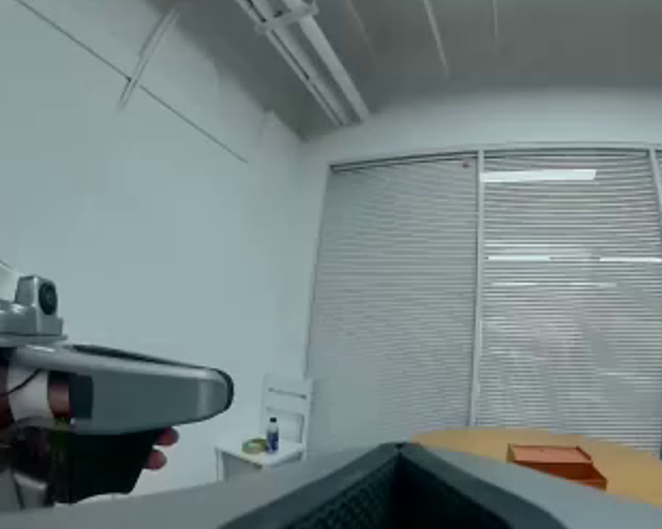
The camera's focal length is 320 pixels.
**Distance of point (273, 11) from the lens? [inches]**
Approx. 69.8 inches.

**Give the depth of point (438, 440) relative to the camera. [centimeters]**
Approx. 118.4 centimeters.

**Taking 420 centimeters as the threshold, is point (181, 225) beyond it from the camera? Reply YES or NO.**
NO.

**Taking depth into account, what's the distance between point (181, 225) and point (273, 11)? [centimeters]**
Approx. 138.1 centimeters.

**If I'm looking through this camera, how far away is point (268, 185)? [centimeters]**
Approx. 229.1 centimeters.

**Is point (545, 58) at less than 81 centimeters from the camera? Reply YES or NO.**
NO.

